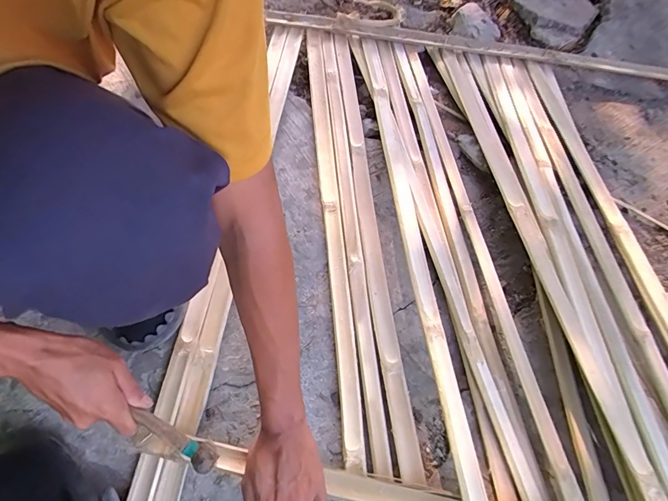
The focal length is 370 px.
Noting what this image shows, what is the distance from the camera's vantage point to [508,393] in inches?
20.08

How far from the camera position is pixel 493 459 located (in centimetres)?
48.3

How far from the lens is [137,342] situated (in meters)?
0.510

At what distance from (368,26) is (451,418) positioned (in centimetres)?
78.2

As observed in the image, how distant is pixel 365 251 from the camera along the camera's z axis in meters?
0.595

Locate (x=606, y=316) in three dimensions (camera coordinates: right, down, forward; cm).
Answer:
(38.7, 9.3, 51.9)

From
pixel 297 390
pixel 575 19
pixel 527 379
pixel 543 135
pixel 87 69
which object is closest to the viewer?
pixel 87 69

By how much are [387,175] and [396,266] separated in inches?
6.66

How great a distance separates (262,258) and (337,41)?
25.22 inches

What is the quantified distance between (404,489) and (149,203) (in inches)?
17.88

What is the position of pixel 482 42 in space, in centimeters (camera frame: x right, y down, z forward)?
(33.2, -46.5, 81.7)

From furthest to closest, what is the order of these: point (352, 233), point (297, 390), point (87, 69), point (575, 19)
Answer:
point (575, 19), point (352, 233), point (297, 390), point (87, 69)

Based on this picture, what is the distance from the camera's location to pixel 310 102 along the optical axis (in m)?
0.722

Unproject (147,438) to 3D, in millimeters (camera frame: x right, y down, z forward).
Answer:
(-237, 239, 464)

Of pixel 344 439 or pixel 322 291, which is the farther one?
pixel 322 291

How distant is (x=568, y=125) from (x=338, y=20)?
523 mm

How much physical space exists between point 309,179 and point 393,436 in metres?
0.431

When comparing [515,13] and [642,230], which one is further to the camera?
[515,13]

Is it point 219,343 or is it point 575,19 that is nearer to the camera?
point 219,343

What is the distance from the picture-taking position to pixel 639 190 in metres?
0.691

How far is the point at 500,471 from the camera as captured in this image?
1.562ft

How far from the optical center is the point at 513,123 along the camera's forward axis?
0.710 m

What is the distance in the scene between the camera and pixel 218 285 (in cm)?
54.5
